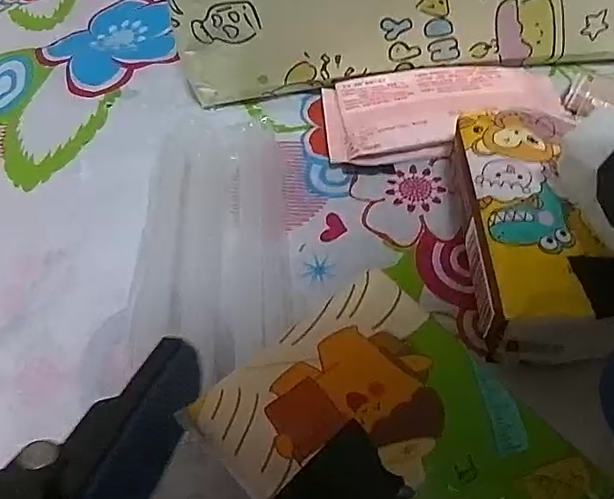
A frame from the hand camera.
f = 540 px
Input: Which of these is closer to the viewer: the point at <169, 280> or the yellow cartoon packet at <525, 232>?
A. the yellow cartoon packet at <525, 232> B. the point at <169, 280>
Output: A.
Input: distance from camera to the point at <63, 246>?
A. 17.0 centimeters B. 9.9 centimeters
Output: A.
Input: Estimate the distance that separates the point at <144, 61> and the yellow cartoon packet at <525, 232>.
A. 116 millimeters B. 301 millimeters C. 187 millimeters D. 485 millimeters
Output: C.
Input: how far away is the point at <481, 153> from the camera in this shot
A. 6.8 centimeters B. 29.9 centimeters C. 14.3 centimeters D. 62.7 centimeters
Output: C.
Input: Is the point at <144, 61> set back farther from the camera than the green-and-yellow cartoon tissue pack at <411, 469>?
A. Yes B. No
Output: A.
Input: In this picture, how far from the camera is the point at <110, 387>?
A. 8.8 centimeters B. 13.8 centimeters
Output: B.
